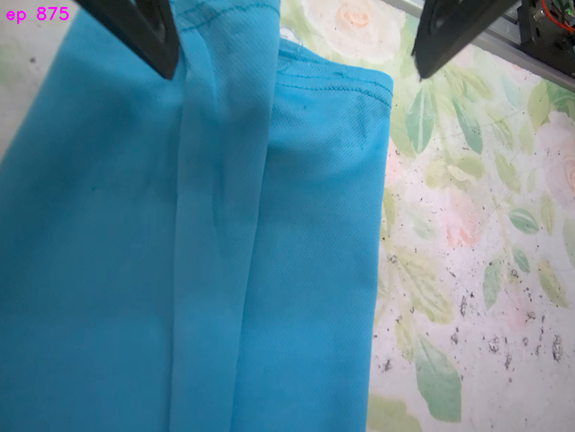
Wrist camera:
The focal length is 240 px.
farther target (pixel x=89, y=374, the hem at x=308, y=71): hem at x=308, y=71
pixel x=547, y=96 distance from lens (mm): 235
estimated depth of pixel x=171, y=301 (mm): 112
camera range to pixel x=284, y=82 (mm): 139
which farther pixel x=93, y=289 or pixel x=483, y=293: pixel x=483, y=293
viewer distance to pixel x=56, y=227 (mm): 105
